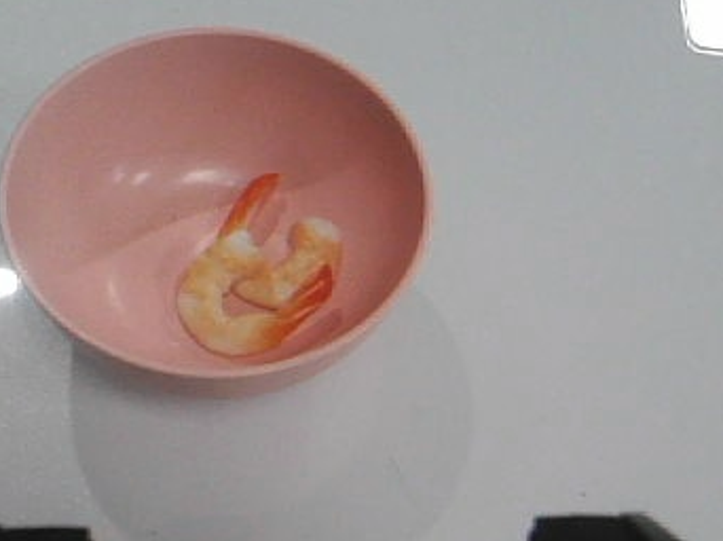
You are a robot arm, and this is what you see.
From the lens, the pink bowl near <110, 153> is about 0.357 m away.
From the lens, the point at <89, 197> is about 0.351 m away.
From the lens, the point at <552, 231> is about 0.400 m away.
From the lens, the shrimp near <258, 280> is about 0.354 m away.
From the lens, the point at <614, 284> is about 0.390 m away.
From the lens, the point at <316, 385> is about 0.354 m away.
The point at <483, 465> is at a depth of 0.345 m.
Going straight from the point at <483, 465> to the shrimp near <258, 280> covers 0.097 m.
